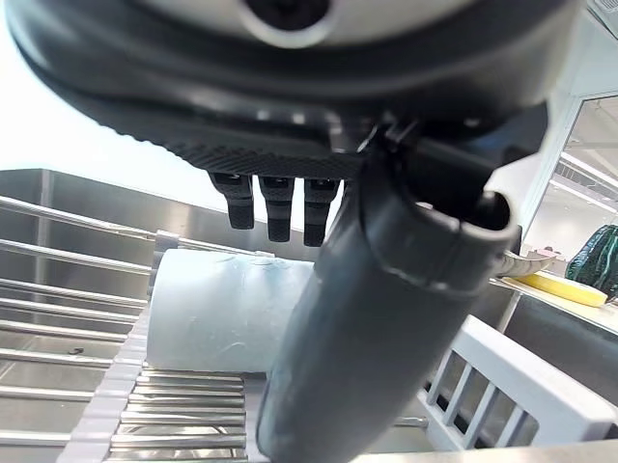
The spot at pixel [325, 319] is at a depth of 65 mm.
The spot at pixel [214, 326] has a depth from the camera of 151 mm.
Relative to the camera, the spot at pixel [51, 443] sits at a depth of 124 mm.
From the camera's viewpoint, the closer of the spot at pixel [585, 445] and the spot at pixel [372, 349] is the spot at pixel [372, 349].
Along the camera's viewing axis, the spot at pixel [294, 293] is 165 mm out.
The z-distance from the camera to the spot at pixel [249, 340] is 155 mm.
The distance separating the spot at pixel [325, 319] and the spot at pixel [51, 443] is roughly 147 mm.
